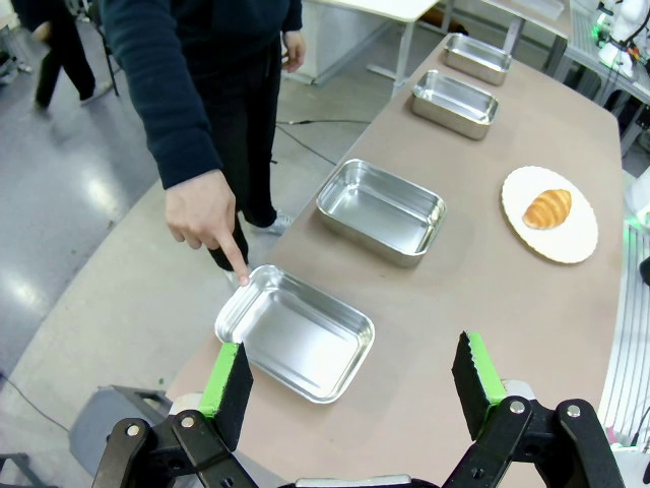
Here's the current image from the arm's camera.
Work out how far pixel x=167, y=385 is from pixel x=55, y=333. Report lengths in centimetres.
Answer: 66 centimetres
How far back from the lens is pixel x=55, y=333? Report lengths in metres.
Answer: 1.37 metres
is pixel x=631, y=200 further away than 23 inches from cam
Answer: yep
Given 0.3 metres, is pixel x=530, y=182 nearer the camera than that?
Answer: nope
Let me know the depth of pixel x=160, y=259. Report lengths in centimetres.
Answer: 159 centimetres
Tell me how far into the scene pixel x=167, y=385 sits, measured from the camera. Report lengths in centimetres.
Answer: 131 centimetres
